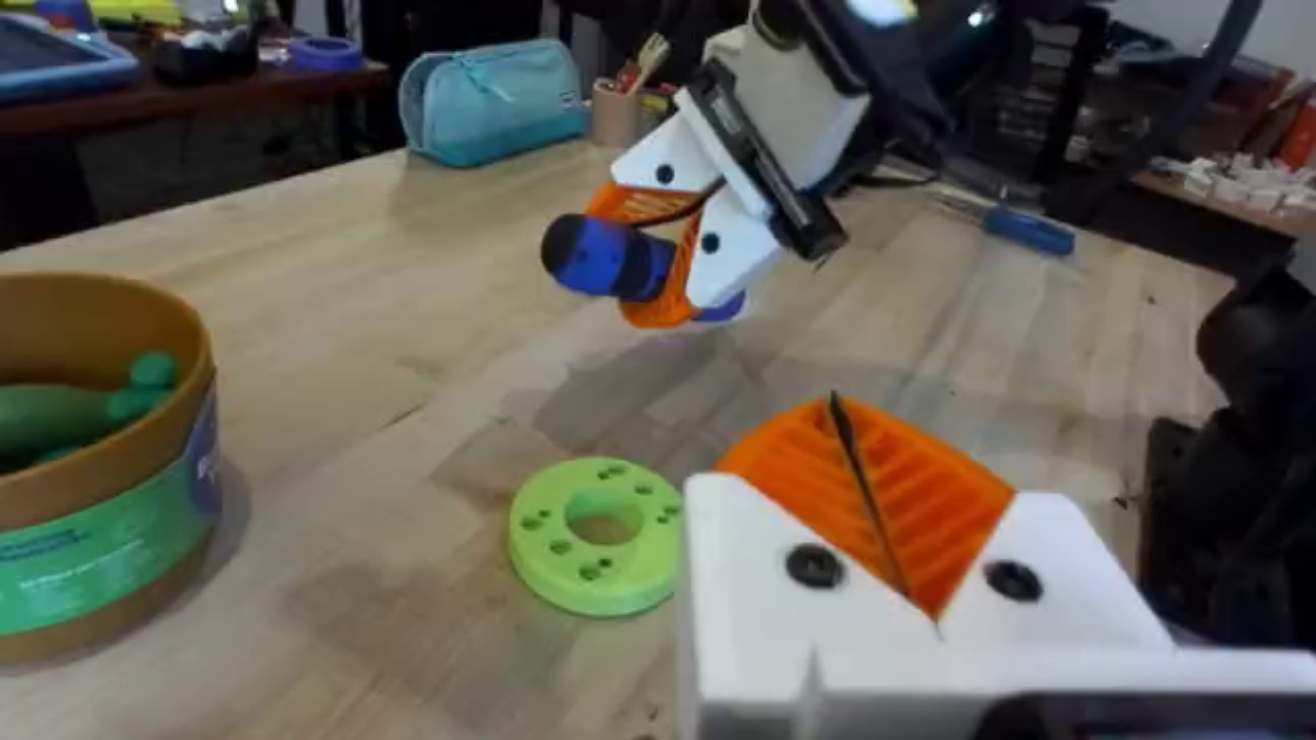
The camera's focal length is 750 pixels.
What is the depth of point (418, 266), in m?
0.560
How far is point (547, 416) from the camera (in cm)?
43.7
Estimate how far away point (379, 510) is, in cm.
36.0
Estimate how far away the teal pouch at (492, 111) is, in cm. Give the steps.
True span ~ 10.5 cm
Endpoints: (484, 47), (499, 159)
Span in the image = sqrt((499 - 484)**2 + (159 - 47)**2) = 113 px
Distance = focal length * true span / span in the image = 750 * 10.5 / 113 = 69.7 cm
